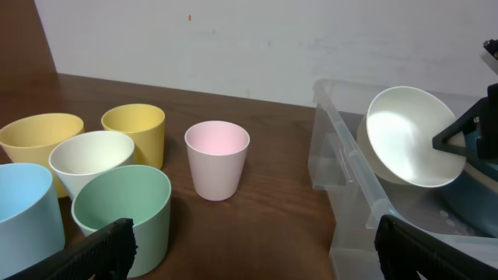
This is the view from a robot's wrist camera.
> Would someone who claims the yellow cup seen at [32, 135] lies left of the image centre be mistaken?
No
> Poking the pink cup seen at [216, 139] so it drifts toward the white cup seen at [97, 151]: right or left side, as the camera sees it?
Right
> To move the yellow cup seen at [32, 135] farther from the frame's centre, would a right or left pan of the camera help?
Right
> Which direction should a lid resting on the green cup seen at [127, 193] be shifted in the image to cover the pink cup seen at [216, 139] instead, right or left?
Right
